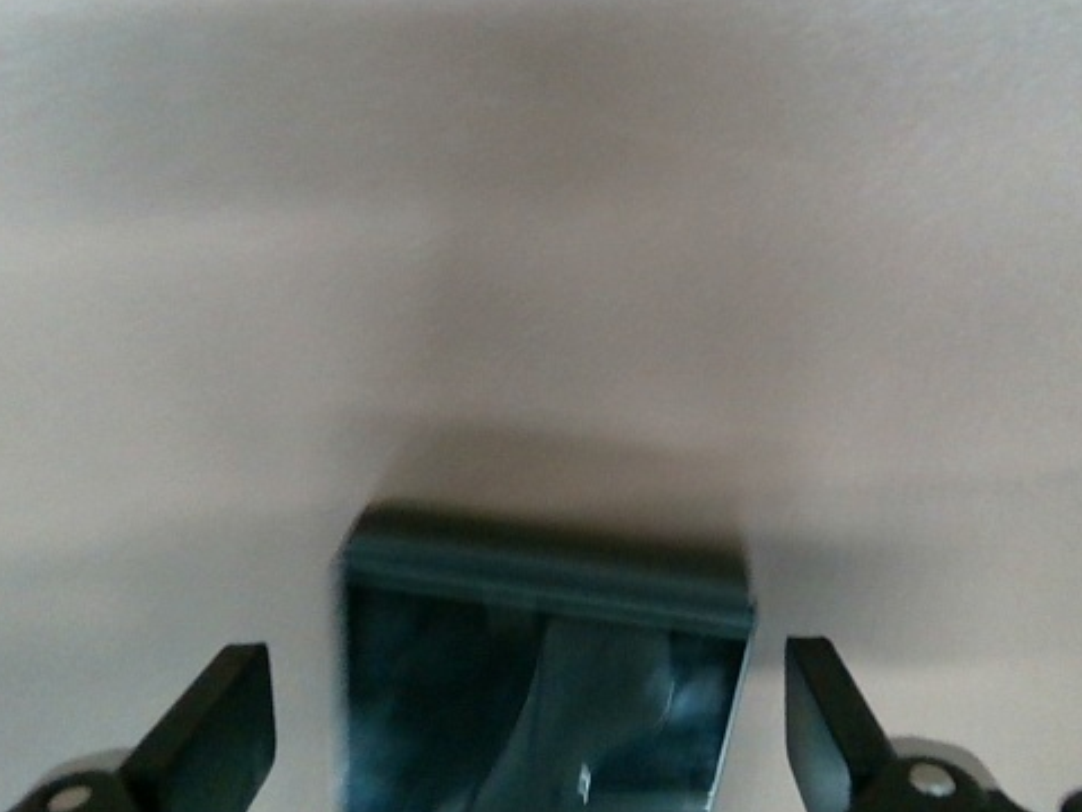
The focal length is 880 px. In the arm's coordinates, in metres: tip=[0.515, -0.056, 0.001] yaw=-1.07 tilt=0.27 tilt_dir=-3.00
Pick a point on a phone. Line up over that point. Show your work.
Phone: pixel (539, 718)
Spot straight below the gripper: (529, 655)
Offset right in the image ≈ 0.004 m
Offset up in the image ≈ -0.003 m
Image right, in the arm's axes = (cos(yaw), sin(yaw)) = (cos(-1.07), sin(-1.07)) = (0.480, -0.877)
Image up, in the arm's axes = (-sin(yaw), cos(yaw)) = (0.877, 0.480)
Move = offset right * image right + offset up * image up = 0.004 * (0.480, -0.877) + (-0.003) * (0.877, 0.480) = (-0.001, -0.005) m
New position = tip + move = (0.515, -0.056) + (-0.001, -0.005) = (0.514, -0.061) m
Length of the move = sqrt((-0.001)^2 + (-0.005)^2) = 0.005 m
Already lined up (within 0.02 m)? 0.005 < 0.02, so yes
